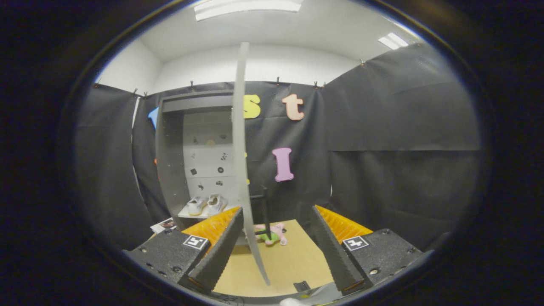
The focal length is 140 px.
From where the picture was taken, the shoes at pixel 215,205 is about 57.6 cm away.
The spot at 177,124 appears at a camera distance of 63.0 cm.
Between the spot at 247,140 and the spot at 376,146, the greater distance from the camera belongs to the spot at 247,140.
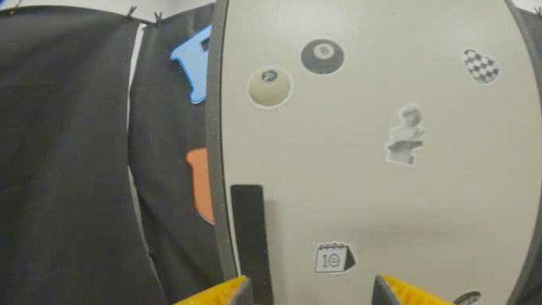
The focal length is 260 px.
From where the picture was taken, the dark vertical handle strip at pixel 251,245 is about 25.5 cm away.
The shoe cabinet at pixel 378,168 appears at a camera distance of 23.0 cm.
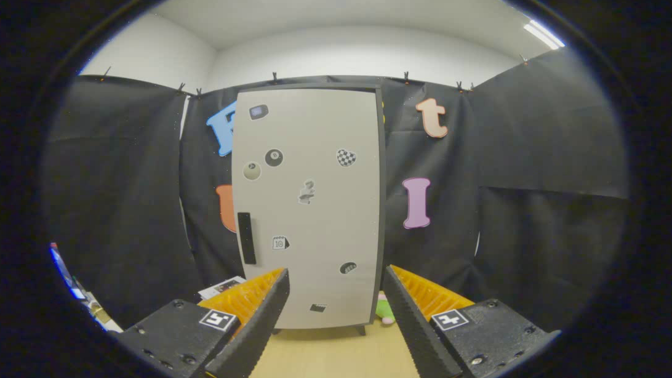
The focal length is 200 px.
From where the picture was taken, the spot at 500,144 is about 66.2 cm away.
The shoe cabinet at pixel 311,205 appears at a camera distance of 48.6 cm.
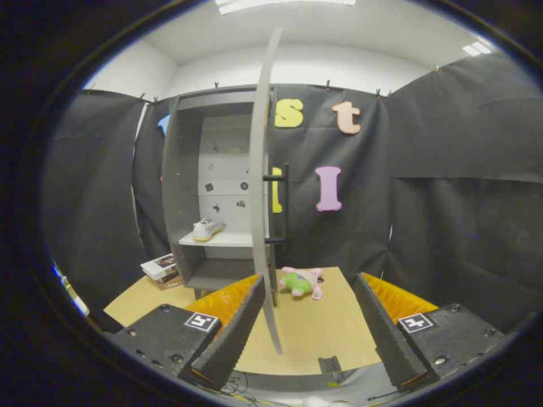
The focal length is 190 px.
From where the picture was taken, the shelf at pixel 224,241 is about 65.7 cm away.
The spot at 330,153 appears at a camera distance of 101.6 cm.
